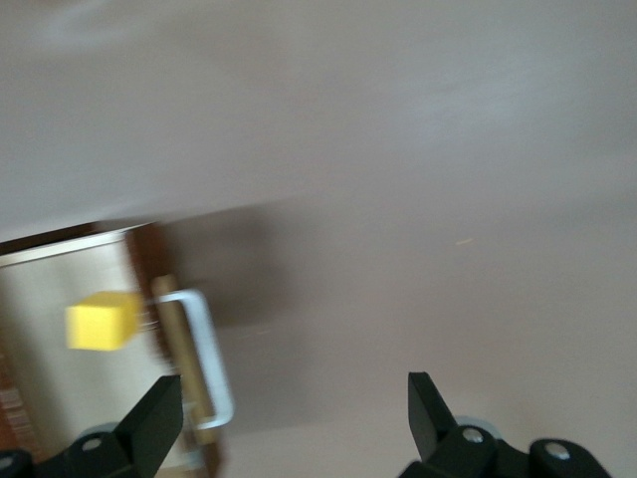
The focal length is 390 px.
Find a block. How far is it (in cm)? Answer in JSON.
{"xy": [103, 320], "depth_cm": 41.3}
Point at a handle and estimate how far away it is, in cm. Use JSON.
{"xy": [204, 354], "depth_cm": 42.7}
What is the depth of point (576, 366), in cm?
55.0
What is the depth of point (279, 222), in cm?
54.0
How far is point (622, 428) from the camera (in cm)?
56.3
